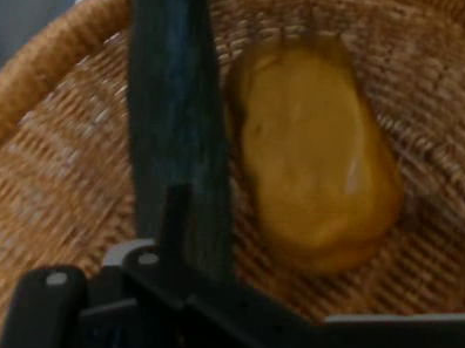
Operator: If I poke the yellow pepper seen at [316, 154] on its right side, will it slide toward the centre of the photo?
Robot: yes
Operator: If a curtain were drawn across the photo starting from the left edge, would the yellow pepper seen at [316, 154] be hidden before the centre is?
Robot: no
